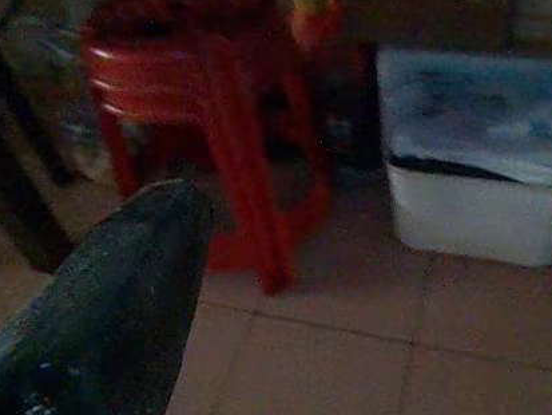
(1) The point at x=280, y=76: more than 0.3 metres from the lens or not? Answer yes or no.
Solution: yes
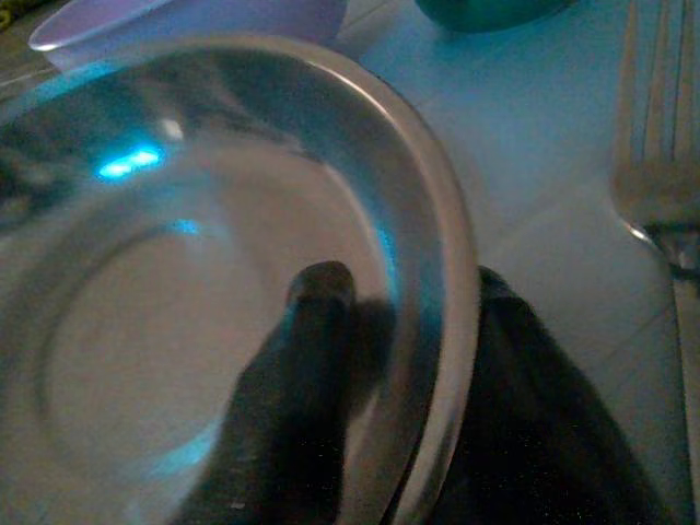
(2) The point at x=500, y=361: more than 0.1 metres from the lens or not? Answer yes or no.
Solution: no
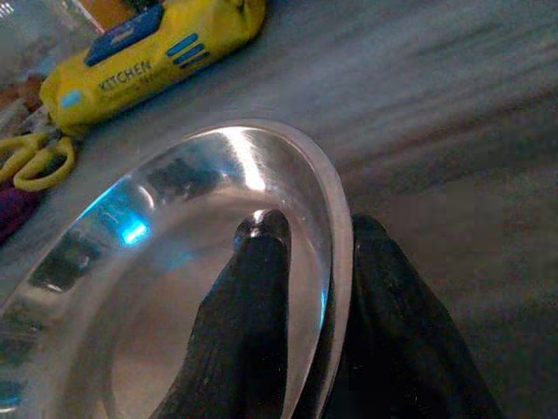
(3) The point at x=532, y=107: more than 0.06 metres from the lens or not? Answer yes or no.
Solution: yes
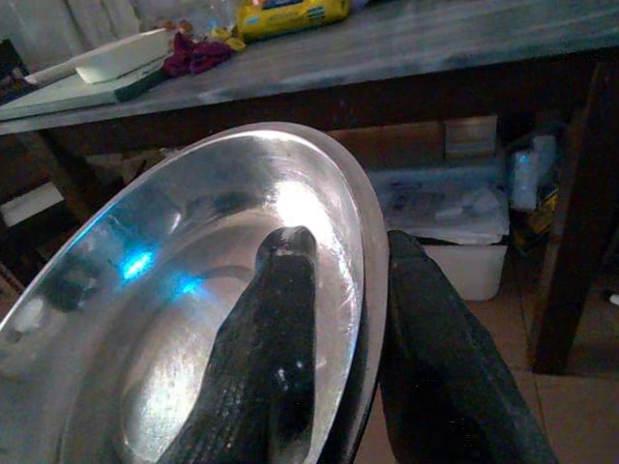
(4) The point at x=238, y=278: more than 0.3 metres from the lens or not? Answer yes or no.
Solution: no
